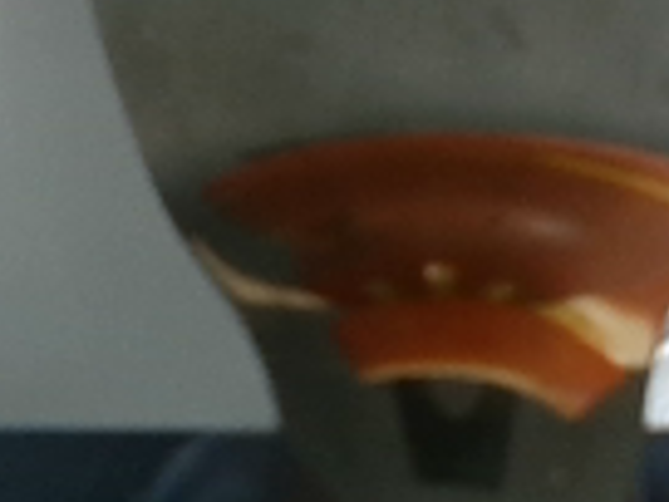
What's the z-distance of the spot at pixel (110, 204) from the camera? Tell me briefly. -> 153 mm or so.
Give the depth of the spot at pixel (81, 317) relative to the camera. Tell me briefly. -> Around 152 mm.
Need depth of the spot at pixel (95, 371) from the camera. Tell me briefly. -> I'd estimate 152 mm.
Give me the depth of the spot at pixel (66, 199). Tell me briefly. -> That's 153 mm.
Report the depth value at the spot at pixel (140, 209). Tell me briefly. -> Roughly 153 mm from the viewpoint.
